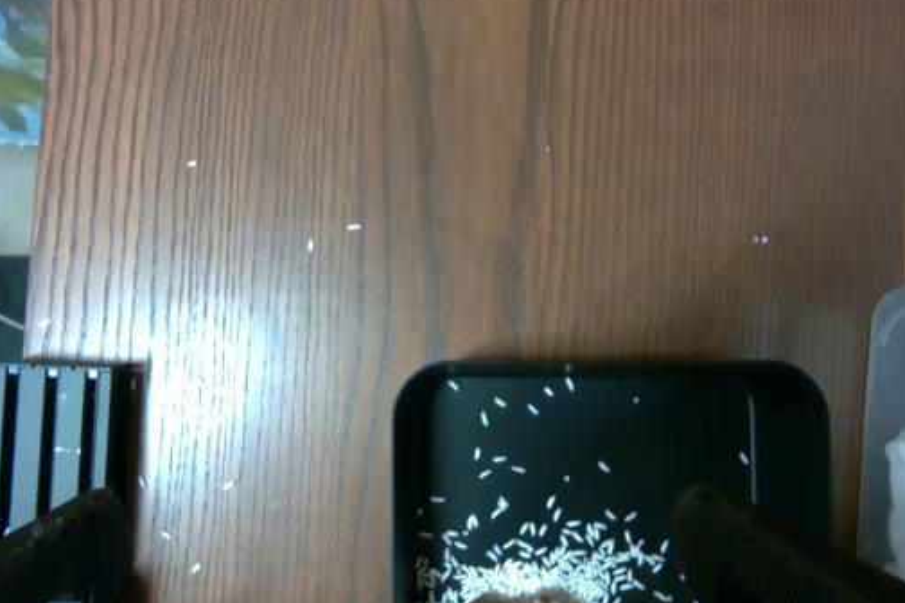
distance from fingertips to the black tray near 717,424 = 247 mm.
